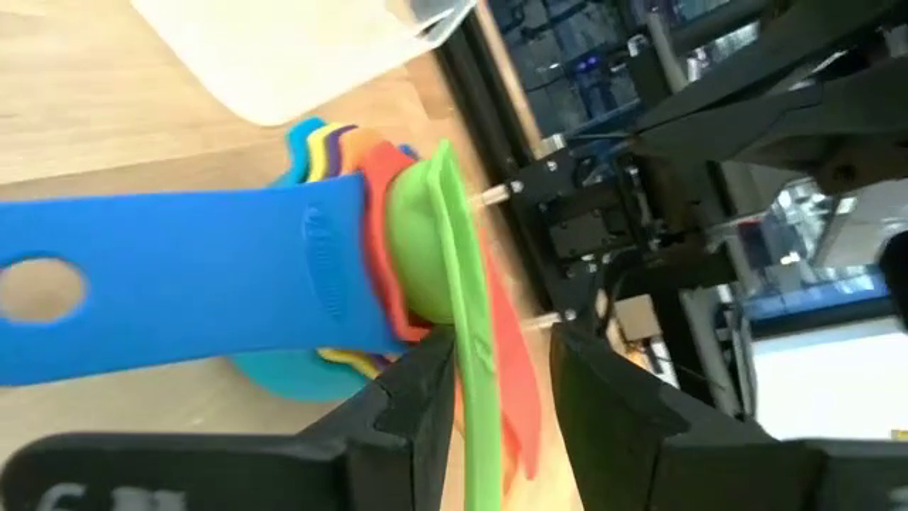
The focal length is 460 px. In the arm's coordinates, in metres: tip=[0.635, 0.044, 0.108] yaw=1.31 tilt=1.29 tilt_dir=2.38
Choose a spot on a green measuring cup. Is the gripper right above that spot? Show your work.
Green measuring cup: pixel (433, 242)
Going straight down, the gripper lands at: (317, 390)
Offset right in the image: about -0.016 m, after correcting for the viewing angle (in raw pixels, the point is right of the landing spot)
Offset up in the image: about 0.024 m
Image right, in the arm's axes = (cos(yaw), sin(yaw)) = (cos(1.31), sin(1.31)) = (0.258, 0.966)
Image up, in the arm's axes = (-sin(yaw), cos(yaw)) = (-0.966, 0.258)
Move = offset right * image right + offset up * image up = -0.016 * (0.258, 0.966) + 0.024 * (-0.966, 0.258) = (-0.027, -0.009) m
Target = tip + move = (0.635, 0.044) + (-0.027, -0.009) = (0.608, 0.035) m
Length of the move = sqrt((-0.027)^2 + (-0.009)^2) = 0.028 m
Lined up (within 0.02 m)? 0.028 >= 0.02, so no
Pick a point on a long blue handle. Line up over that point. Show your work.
Long blue handle: pixel (224, 274)
Going straight down, the gripper lands at: (317, 390)
Offset right in the image: about -0.051 m
Offset up in the image: about 0.001 m
Image right, in the arm's axes = (cos(yaw), sin(yaw)) = (cos(1.31), sin(1.31)) = (0.258, 0.966)
Image up, in the arm's axes = (-sin(yaw), cos(yaw)) = (-0.966, 0.258)
Move = offset right * image right + offset up * image up = -0.051 * (0.258, 0.966) + 0.001 * (-0.966, 0.258) = (-0.014, -0.049) m
Target = tip + move = (0.635, 0.044) + (-0.014, -0.049) = (0.621, -0.005) m
Length of the move = sqrt((-0.014)^2 + (-0.049)^2) = 0.051 m
Lined up already (within 0.02 m)? 0.051 >= 0.02, so no
